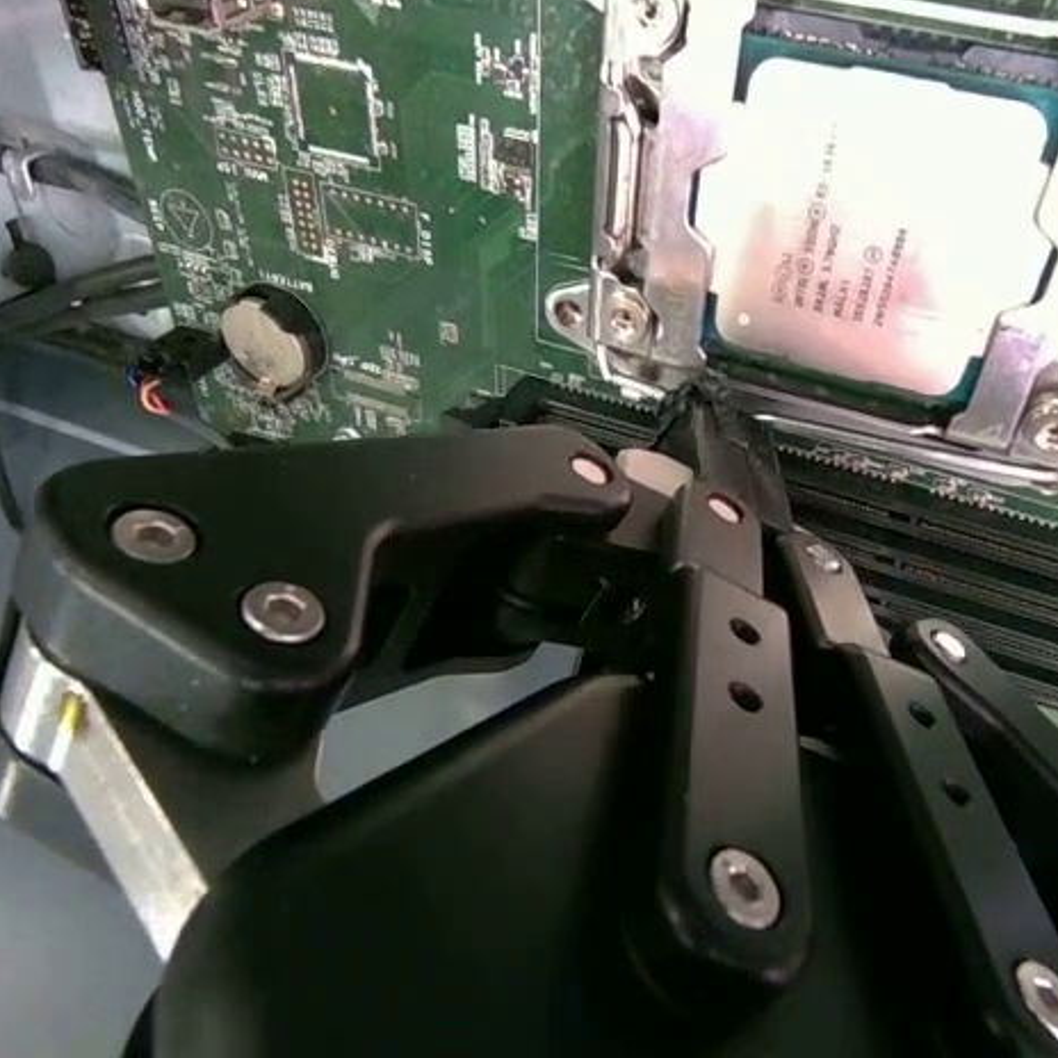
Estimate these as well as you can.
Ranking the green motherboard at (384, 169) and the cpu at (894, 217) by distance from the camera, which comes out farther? The green motherboard is the more distant one.
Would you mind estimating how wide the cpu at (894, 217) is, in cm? Something like 4.9 cm.
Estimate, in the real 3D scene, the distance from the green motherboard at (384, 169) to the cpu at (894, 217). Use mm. About 89 mm, straight-line.
